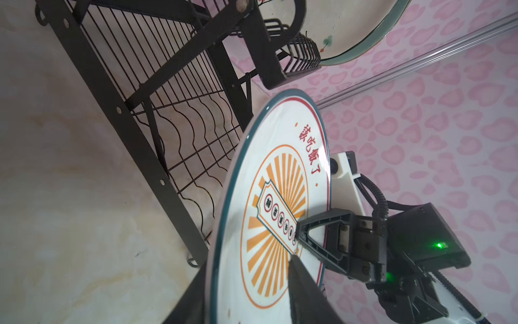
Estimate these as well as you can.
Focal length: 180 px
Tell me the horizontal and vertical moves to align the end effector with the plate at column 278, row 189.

right by 20 millimeters, up by 6 millimeters

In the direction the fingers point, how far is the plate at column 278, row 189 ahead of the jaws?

54 millimeters

